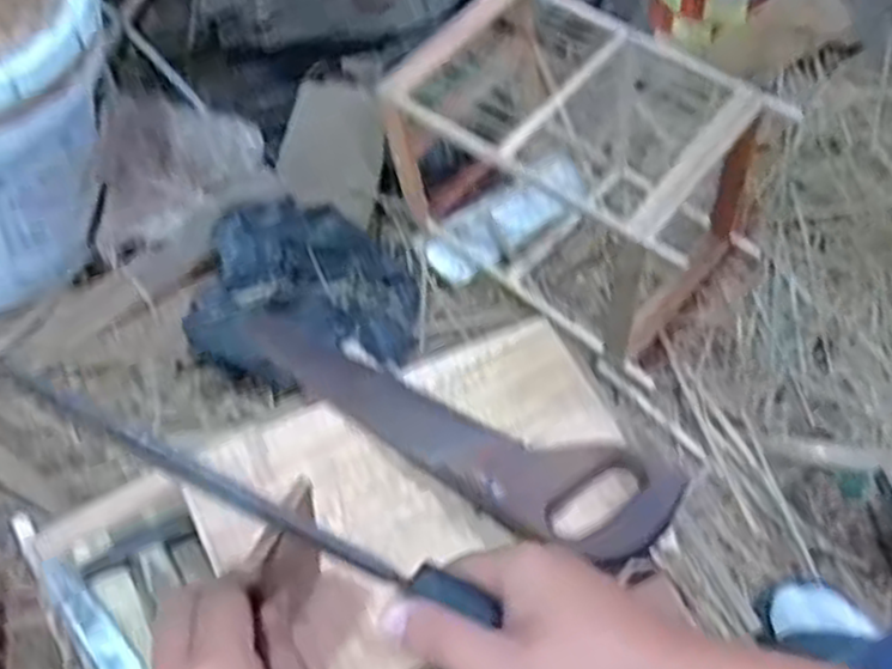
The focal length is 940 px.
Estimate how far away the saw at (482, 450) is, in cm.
65.7
